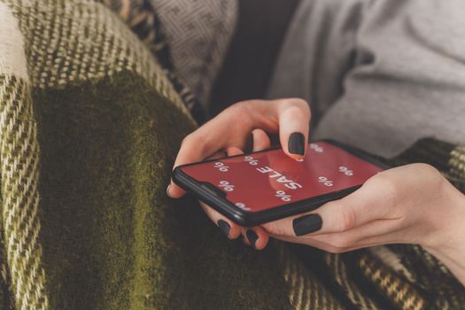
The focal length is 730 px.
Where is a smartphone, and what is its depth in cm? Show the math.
Position in the image: (277, 181)
Edges: (178, 184), (387, 166)
Size in pixels = sqrt((387 - 178)^2 + (184 - 166)^2) = 210 px
True size ≈ 12.5 cm
Depth = focal length * true size / size in pixels = 730 * 12.5 / 210 = 43.5 cm
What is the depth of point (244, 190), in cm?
41.8
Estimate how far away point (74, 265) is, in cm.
41.6
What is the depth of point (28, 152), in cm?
41.0
